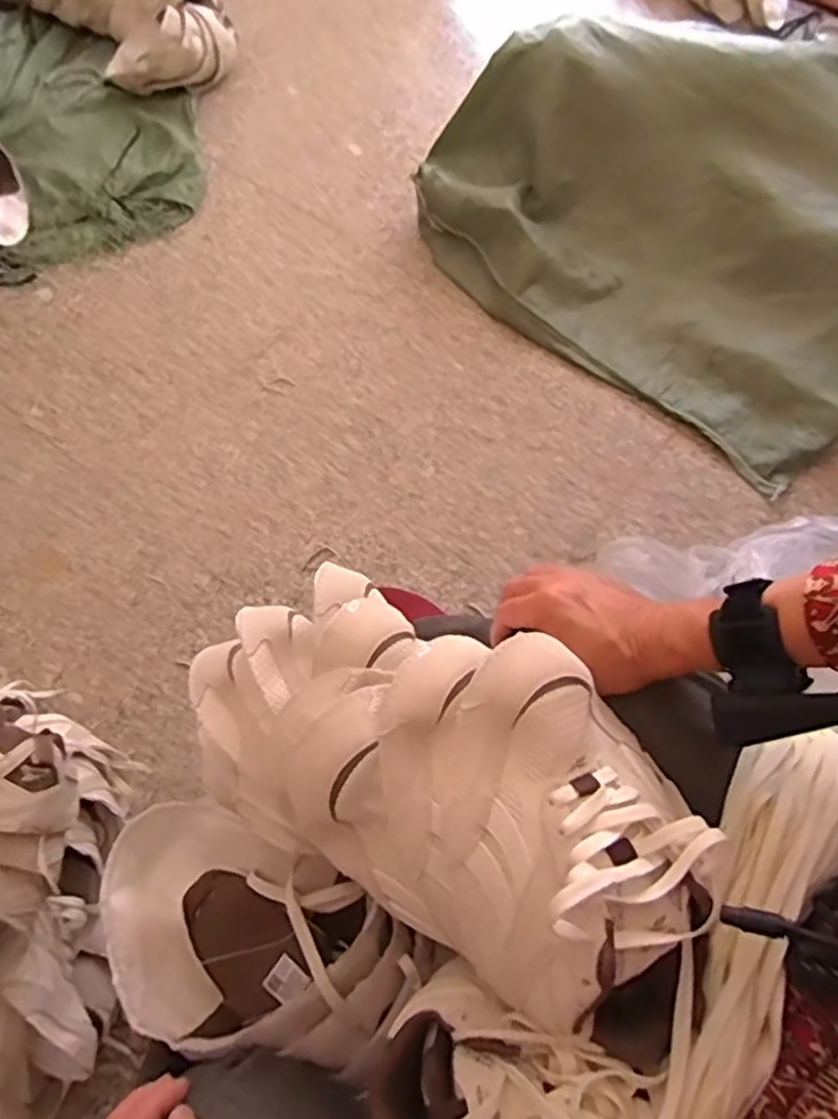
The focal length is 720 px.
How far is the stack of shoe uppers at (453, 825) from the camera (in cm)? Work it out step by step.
Edge pixels: (239, 614), (698, 938)
Actual size ≈ 33.2 cm
Size in pixels = √((698 - 239)² + (938 - 614)²) = 562 px
Distance = focal length × actual size / size in pixels = 720 × 33.2 / 562 = 42.5 cm
